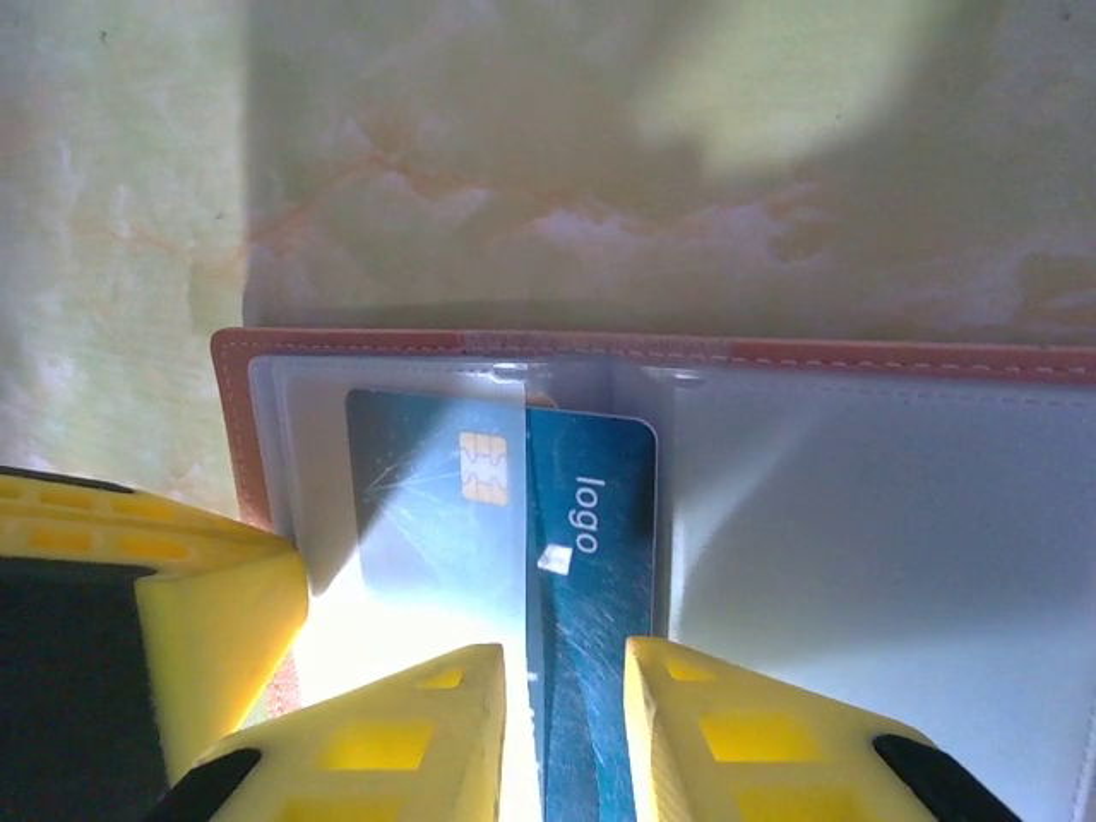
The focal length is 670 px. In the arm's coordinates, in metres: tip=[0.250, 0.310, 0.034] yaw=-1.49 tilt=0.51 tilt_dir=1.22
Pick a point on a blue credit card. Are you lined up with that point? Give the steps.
Blue credit card: at (591, 533)
Going straight down, the gripper lands at: (598, 632)
Offset right in the image ≈ -0.001 m
Offset up in the image ≈ 0.017 m
Image right, in the arm's axes = (cos(yaw), sin(yaw)) = (cos(-1.49), sin(-1.49)) = (0.081, -0.997)
Image up, in the arm's axes = (-sin(yaw), cos(yaw)) = (0.997, 0.081)
Move = offset right × image right + offset up × image up = -0.001 × (0.081, -0.997) + 0.017 × (0.997, 0.081) = (0.017, 0.002) m
Target = tip + move = (0.250, 0.310) + (0.017, 0.002) = (0.267, 0.312) m
Length of the move = √(0.017² + 0.002²) = 0.017 m
Lined up (within 0.02 m)? 0.017 < 0.02, so yes
